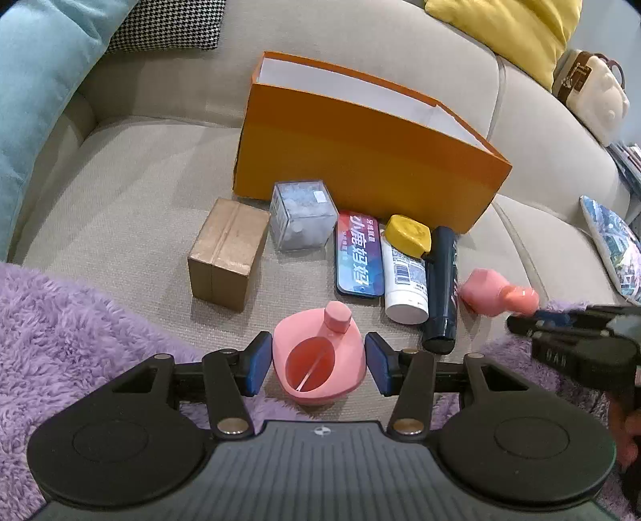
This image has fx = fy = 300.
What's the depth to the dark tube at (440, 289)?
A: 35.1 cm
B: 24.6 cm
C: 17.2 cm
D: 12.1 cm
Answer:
B: 24.6 cm
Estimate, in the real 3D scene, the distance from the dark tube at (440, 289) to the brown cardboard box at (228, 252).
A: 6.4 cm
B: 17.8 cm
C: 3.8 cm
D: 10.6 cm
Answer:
B: 17.8 cm
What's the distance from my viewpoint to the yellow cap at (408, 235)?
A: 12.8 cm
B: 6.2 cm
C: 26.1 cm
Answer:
C: 26.1 cm
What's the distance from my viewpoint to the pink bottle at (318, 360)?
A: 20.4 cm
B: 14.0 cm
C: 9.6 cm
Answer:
B: 14.0 cm
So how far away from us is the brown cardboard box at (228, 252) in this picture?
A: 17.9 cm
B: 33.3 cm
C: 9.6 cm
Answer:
A: 17.9 cm
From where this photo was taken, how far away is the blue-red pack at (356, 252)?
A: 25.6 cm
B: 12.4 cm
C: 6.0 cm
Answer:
A: 25.6 cm
